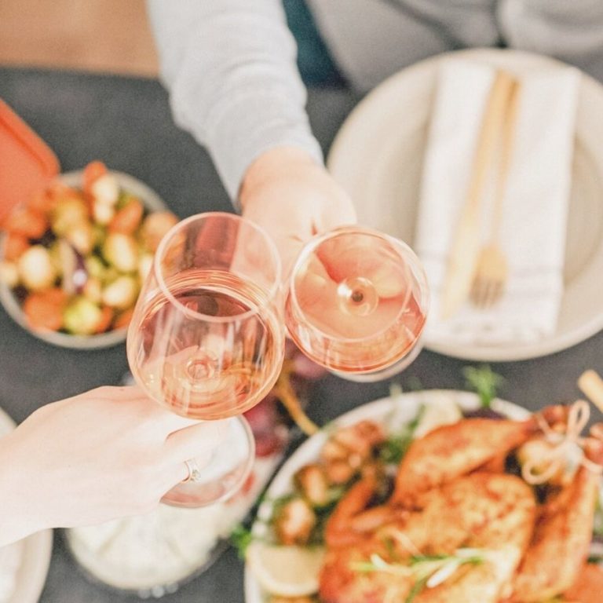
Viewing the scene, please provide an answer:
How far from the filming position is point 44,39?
187 cm

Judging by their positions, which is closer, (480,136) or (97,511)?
(97,511)

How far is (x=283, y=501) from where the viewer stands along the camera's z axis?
2.55 ft

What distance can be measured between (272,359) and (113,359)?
41cm

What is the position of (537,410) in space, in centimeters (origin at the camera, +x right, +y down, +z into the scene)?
(28, 13, 85)

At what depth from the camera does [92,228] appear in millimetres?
897

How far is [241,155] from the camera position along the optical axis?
81 cm

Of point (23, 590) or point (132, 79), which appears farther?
point (132, 79)

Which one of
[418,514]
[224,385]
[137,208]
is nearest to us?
[224,385]

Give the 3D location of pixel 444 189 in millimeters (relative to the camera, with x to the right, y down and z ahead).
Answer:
(178, -140, 901)

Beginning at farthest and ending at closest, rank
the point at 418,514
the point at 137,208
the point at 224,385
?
the point at 137,208, the point at 418,514, the point at 224,385

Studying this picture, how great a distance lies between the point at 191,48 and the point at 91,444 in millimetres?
516

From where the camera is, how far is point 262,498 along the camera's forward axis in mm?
800

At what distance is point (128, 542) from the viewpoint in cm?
78

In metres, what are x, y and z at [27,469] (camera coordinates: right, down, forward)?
(-0.20, 0.13, 0.54)

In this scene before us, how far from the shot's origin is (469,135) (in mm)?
920

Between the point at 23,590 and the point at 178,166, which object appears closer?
the point at 23,590

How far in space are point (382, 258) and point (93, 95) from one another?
0.56m

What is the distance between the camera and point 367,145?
907mm

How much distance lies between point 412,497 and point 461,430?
86 millimetres

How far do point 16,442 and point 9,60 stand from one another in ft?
5.19

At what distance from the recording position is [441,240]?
34.9 inches

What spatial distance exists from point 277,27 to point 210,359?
1.71 ft
